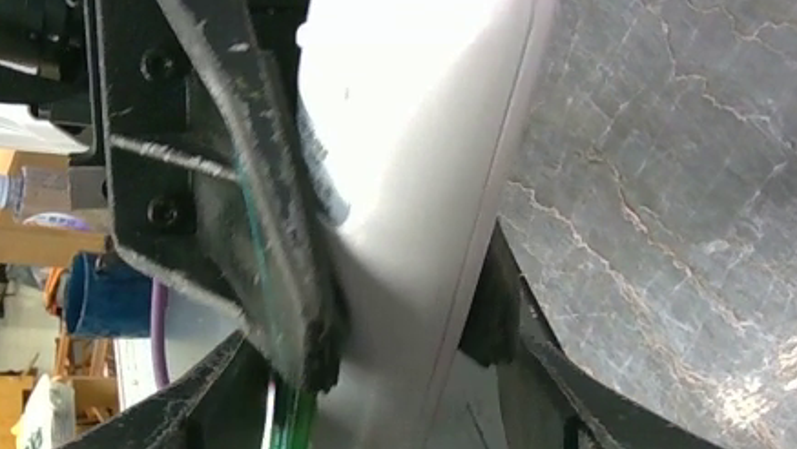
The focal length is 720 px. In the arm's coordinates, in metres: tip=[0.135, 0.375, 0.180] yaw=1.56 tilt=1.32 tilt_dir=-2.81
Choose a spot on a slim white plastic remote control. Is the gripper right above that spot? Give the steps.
Slim white plastic remote control: at (422, 39)
Going straight down, the gripper lands at: (771, 374)
Gap right in the picture: about 0.063 m, ignoring height (the point only appears left of the landing spot because of the viewpoint)
Gap up in the picture: about 0.024 m
Picture right, in the arm's axes = (cos(yaw), sin(yaw)) = (cos(1.56), sin(1.56)) = (0.011, 1.000)
Picture up, in the arm's axes = (-sin(yaw), cos(yaw)) = (-1.000, 0.011)
Move = gap right * picture right + gap up * picture up = 0.063 * (0.011, 1.000) + 0.024 * (-1.000, 0.011) = (-0.023, 0.063) m
Goal = tip + move = (0.135, 0.375) + (-0.023, 0.063) = (0.112, 0.438) m
Length of the move = sqrt((-0.023)^2 + 0.063^2) = 0.067 m
Lined up (within 0.02 m)? 0.067 >= 0.02, so no
